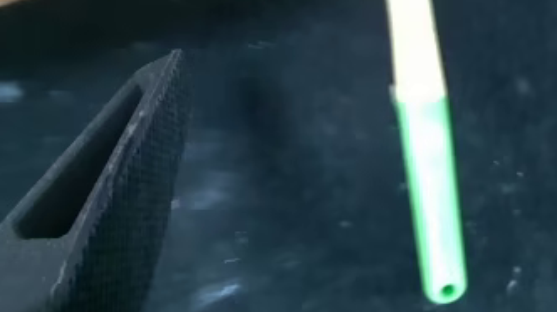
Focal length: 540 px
the green handle width (real) (centimeters)	1.5
the green handle z distance from camera (centimeters)	16.7
